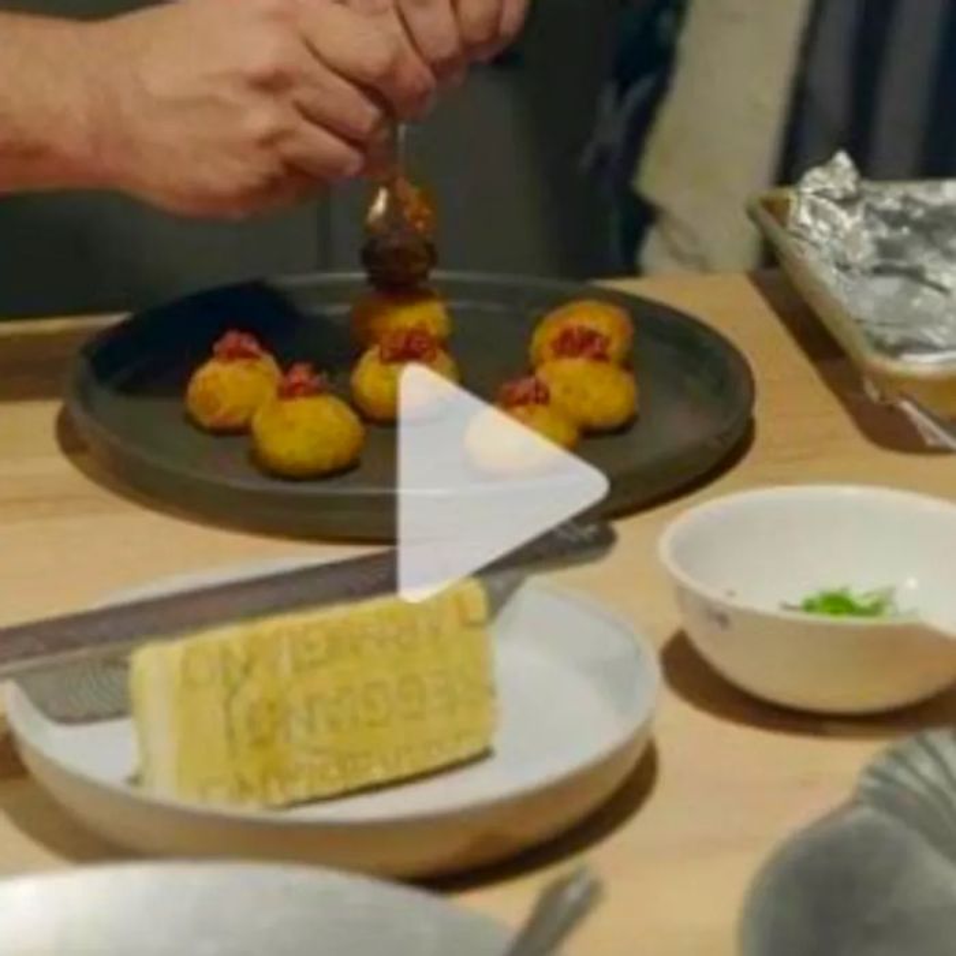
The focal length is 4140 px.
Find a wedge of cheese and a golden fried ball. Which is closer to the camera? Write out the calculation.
Wedge of cheese: at (316, 699), depth ≈ 141.2 cm
Golden fried ball: at (306, 429), depth ≈ 168.0 cm
Depths: 141.2 < 168.0
Closer to the camera: wedge of cheese
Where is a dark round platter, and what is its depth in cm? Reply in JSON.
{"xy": [318, 333], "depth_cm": 186.3}
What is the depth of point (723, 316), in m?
1.914
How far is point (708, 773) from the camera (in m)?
1.475
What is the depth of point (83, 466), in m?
1.743
